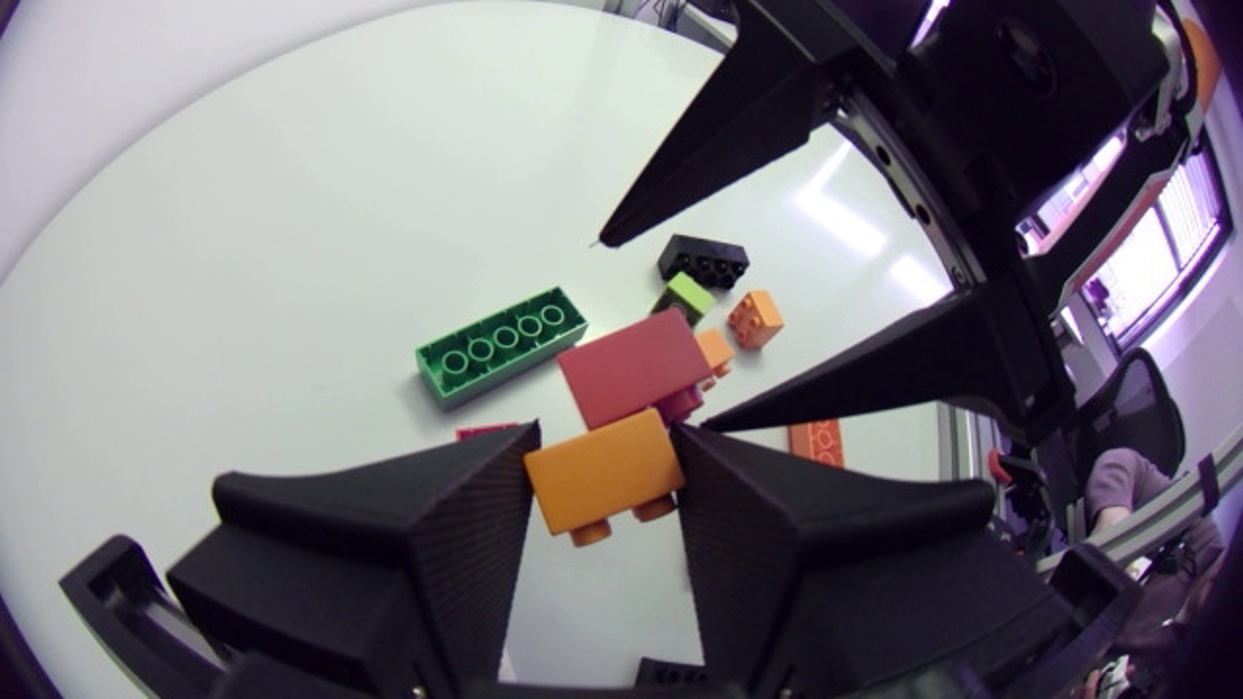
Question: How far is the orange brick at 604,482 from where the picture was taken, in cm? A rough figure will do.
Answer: Roughly 9 centimeters.

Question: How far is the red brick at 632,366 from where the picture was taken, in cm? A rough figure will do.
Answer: Roughly 10 centimeters.

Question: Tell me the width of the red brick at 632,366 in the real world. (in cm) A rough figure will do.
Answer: 2 centimeters or so.

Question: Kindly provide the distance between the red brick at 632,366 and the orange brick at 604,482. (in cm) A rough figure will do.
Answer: Approximately 3 centimeters.

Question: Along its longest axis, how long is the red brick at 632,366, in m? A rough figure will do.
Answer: close to 0.03 meters

